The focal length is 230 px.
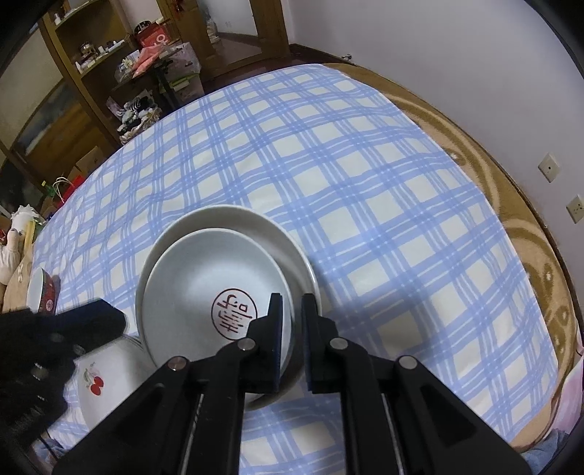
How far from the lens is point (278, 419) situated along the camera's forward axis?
0.141 m

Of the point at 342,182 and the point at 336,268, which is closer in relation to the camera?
the point at 336,268

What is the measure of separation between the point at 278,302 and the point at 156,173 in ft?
0.961

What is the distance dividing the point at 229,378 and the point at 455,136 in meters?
0.384

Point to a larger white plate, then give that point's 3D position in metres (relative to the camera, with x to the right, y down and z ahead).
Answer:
(234, 216), at (-0.037, -0.017, 0.143)

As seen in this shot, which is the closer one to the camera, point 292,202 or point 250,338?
point 250,338

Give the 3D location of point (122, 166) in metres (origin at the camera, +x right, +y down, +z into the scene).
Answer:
(-0.318, -0.143, 0.319)

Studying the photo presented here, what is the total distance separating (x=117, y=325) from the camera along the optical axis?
93 millimetres

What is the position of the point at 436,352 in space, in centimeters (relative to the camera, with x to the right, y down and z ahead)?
(11.4, 8.6, 13.5)

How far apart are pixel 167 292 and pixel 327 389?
13.3cm

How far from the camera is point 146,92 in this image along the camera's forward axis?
39.28 inches

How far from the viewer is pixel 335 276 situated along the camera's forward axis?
177 millimetres

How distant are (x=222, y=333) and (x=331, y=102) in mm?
320

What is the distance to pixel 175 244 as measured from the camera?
143 millimetres

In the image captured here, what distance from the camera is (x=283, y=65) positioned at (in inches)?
57.56

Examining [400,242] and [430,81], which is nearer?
[400,242]

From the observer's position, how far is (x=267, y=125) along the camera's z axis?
272 millimetres

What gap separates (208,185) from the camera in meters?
0.245
